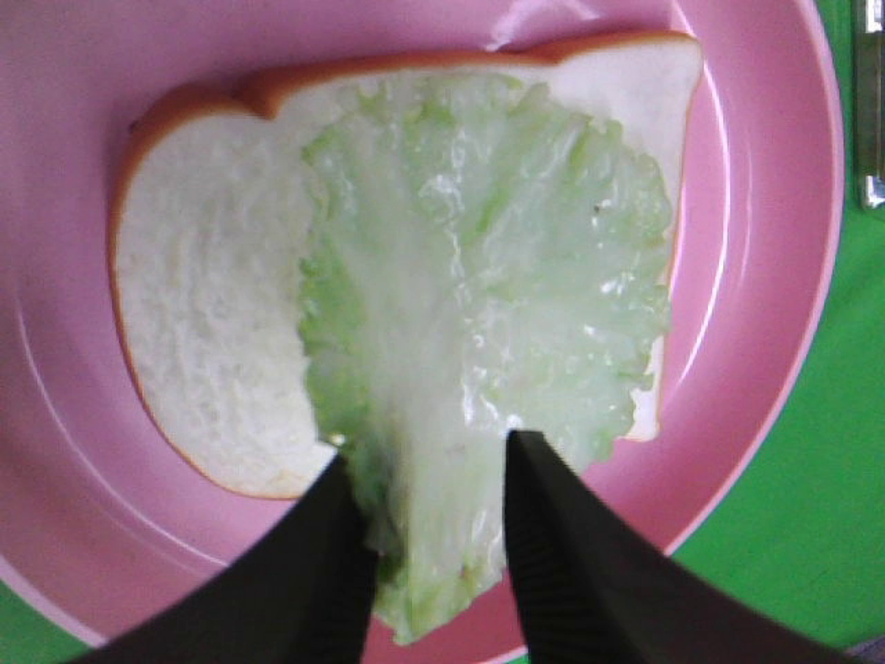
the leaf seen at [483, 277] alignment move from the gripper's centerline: right: 8mm, then up: 35mm
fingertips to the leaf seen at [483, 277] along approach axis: 9mm
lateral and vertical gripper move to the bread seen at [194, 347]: left: 49mm, then up: 14mm
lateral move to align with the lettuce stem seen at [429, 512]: left: 2mm
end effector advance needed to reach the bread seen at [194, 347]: 26mm
